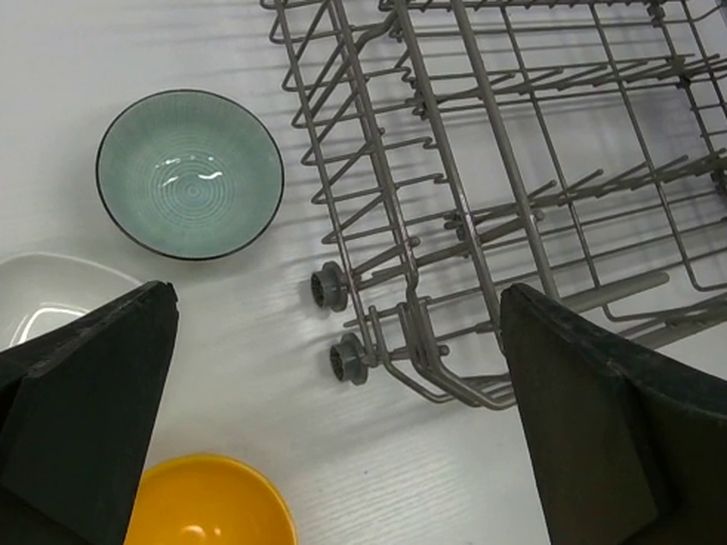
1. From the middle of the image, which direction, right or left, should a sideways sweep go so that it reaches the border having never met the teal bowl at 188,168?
Right.
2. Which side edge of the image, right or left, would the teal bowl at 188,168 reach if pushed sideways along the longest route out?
Right.
